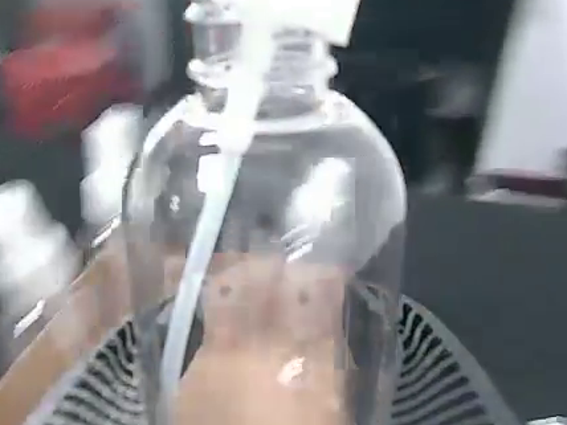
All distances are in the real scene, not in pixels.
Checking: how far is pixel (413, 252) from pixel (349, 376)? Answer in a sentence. As the crow flies, pixel (413, 252) to pixel (349, 376) is 28.2 cm.
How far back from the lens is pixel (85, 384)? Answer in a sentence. From the lens, pixel (85, 384) is about 12.9 cm away.
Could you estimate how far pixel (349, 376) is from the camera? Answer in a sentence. The distance between the lens and pixel (349, 376) is 13.1 cm.
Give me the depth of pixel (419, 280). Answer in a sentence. The distance from the camera to pixel (419, 280) is 38.0 cm.
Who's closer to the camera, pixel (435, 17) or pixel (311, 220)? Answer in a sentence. From the camera's viewpoint, the closer of pixel (435, 17) and pixel (311, 220) is pixel (311, 220).
